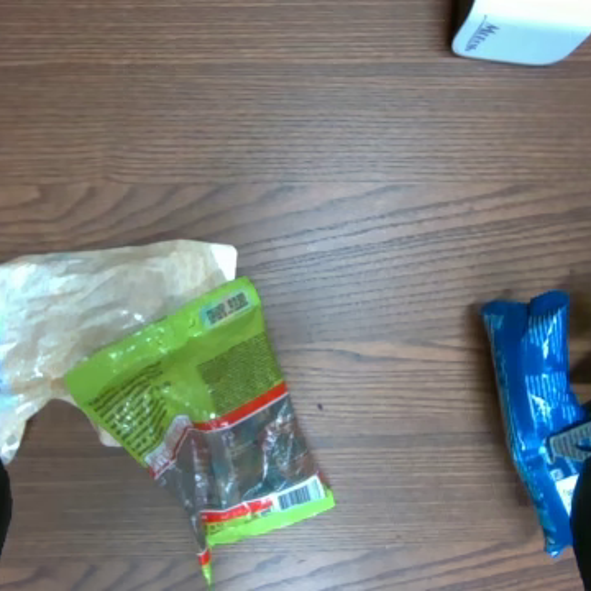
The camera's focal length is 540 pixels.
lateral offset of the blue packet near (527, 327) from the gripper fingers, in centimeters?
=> Relative to the jaws, the side-to-side position of the blue packet near (527, 327) is 16.5cm to the right.
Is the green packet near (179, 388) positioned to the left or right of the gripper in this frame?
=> The lateral correction needed for the green packet near (179, 388) is to the left.
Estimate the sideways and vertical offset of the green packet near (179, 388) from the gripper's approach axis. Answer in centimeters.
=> The in-plane displacement from the gripper axis to the green packet near (179, 388) amounts to 7.2cm to the left and 14.7cm down.
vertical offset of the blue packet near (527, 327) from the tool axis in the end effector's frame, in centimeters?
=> The up/down move of the end effector in its own frame that lines it up with the blue packet near (527, 327) is 10.4cm down.
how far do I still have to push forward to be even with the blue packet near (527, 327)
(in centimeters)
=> Depth-wise, along the approach, the blue packet near (527, 327) lies in front of the fingers by 24.3cm.
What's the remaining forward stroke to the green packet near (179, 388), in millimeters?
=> Counting only the direction the gripper points, the green packet near (179, 388) is ahead of the jaw tips by 234mm.
